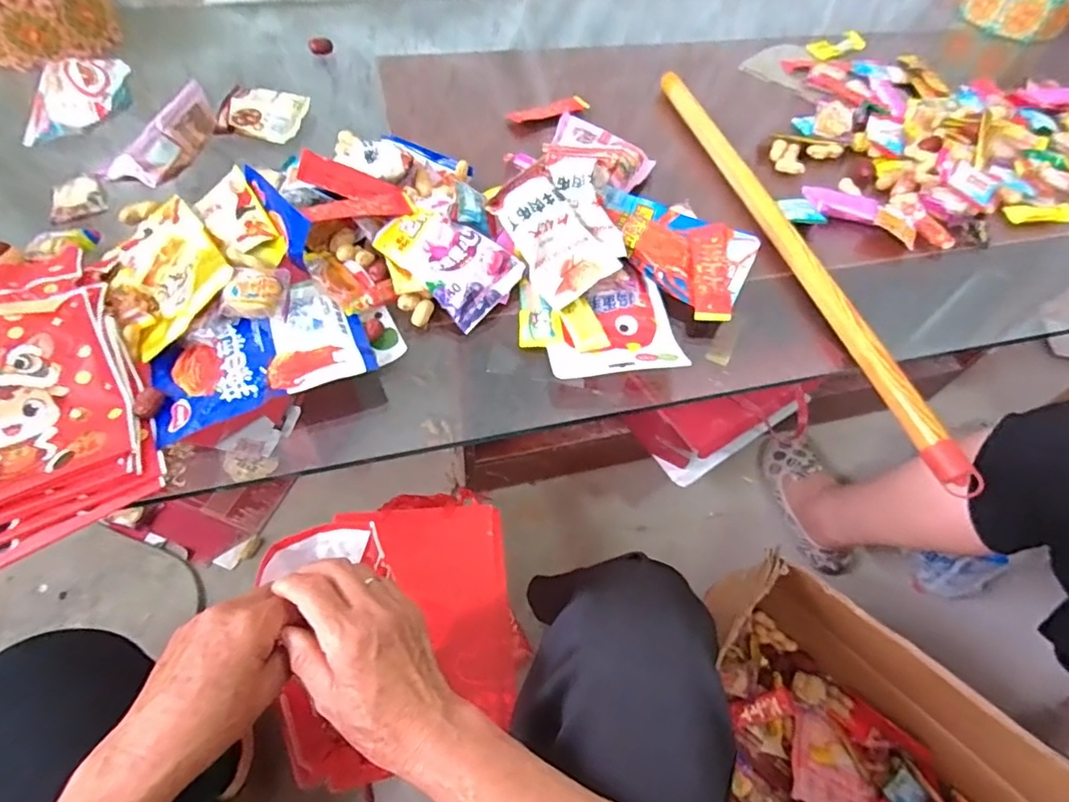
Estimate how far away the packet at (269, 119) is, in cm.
66.0
